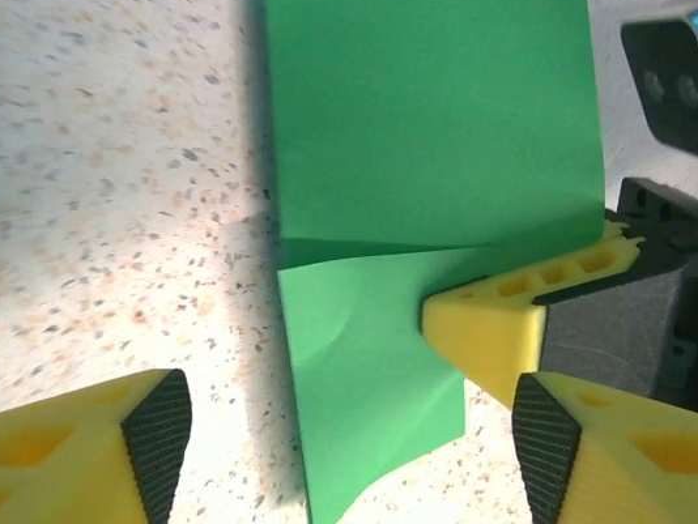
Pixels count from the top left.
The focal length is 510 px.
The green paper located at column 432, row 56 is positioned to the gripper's right.
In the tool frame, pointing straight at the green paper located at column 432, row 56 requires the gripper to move up.
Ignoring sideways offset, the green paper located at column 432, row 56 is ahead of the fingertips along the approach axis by 0.096 metres.
